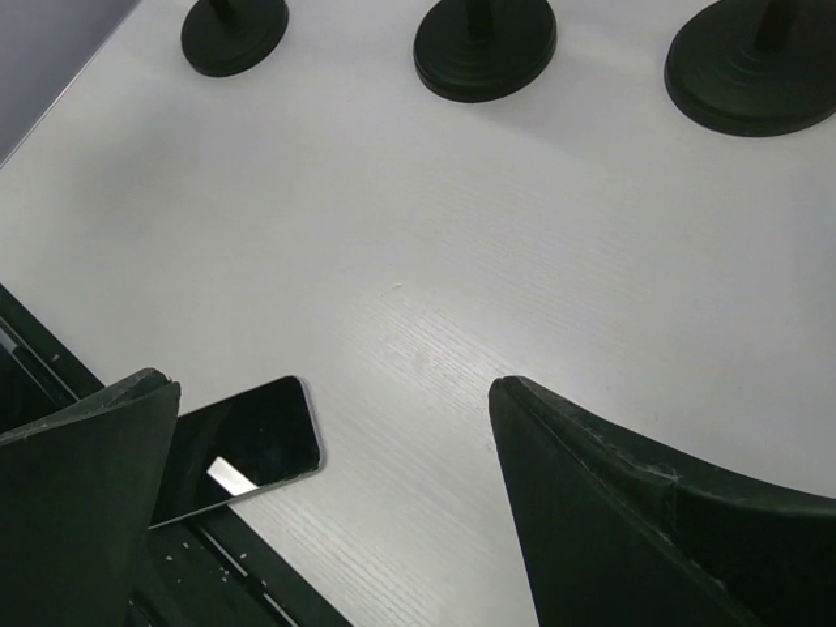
> Measuring x from the photo's centre, increasing to the left, is the phone's horizontal error negative or positive?
1) positive 2) negative
1) positive
> Suppose a camera move to centre the phone is too small. Which side of centre will the phone still be on, left or right?
1) right 2) left
2) left
